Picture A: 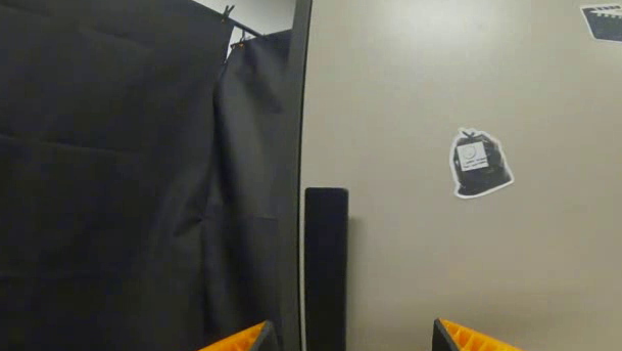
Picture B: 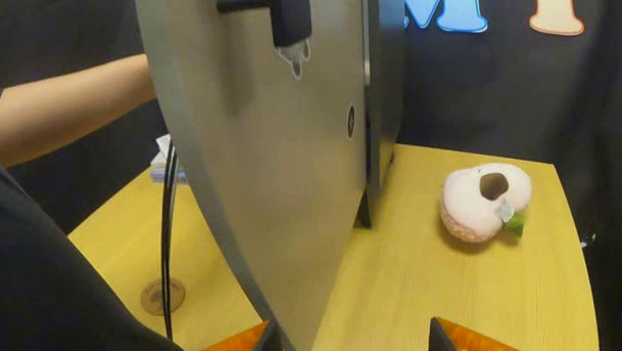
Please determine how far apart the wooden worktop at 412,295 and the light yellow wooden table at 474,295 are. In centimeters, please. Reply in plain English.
approx 9.7 cm
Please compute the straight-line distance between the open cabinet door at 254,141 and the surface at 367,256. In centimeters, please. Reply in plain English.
About 41.7 cm.
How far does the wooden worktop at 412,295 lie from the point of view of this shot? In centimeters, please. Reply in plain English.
Somewhere near 44.0 cm.
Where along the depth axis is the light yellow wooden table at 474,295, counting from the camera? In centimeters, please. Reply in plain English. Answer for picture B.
I'd say 42.0 cm.
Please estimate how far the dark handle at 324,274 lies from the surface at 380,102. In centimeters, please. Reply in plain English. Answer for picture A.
Straight line: 14.7 cm.
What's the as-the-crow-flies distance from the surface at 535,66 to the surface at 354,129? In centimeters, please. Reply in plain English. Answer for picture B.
Approximately 67.3 cm.
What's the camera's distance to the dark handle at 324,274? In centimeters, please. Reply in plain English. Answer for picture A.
Looks like 20.8 cm.
